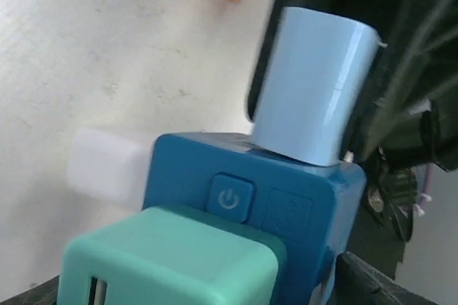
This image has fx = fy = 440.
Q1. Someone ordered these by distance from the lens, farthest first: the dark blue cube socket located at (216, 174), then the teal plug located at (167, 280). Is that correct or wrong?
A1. Correct

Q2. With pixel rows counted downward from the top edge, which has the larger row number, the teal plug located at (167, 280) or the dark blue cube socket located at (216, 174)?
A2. The teal plug

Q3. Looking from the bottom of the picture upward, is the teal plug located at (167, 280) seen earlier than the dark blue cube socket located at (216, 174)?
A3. Yes

